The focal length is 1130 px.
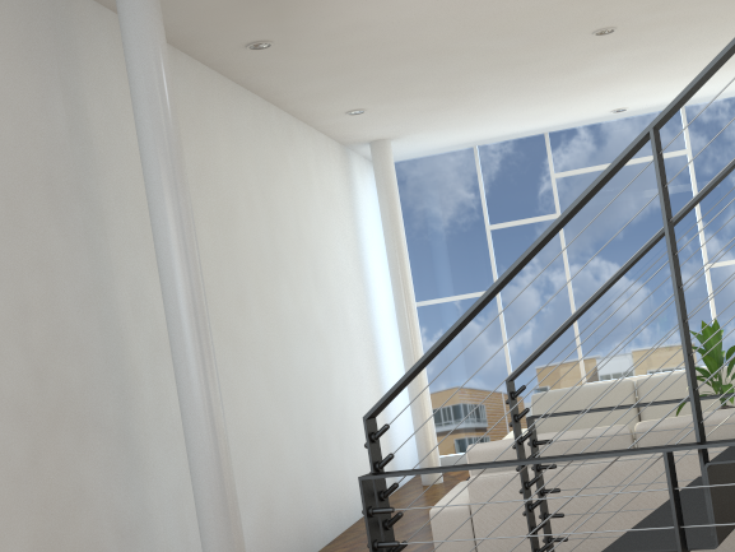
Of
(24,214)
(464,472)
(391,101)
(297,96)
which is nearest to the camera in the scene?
(24,214)

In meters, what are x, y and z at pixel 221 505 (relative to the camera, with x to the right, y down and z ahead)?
(-0.49, 0.77, 3.76)

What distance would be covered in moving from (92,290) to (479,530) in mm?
1675

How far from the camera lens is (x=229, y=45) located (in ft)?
16.6

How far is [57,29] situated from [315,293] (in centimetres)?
287

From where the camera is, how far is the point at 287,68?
5604mm

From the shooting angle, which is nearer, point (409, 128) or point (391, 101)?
point (391, 101)

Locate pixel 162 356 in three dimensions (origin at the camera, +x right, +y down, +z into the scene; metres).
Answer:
(-0.77, 0.30, 4.26)

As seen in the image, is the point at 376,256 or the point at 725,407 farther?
the point at 376,256

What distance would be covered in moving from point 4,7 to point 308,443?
9.82 feet

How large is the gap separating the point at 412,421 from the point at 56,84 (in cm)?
528

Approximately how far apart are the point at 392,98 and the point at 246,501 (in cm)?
277

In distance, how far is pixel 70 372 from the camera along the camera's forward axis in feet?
11.6

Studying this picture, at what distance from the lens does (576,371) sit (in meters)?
8.56

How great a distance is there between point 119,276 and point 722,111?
572 cm

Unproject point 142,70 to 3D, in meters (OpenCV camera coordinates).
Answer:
(-0.75, -0.68, 3.85)

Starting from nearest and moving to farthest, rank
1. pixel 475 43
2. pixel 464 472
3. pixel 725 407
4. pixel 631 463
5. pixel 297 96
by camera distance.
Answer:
pixel 631 463 < pixel 725 407 < pixel 475 43 < pixel 297 96 < pixel 464 472

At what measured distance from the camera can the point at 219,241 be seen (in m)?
5.10

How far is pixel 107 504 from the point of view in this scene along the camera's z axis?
3.62 m

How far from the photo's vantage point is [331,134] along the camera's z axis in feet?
24.3

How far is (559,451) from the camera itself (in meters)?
4.22

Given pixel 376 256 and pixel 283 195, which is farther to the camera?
pixel 376 256

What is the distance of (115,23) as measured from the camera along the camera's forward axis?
14.4ft
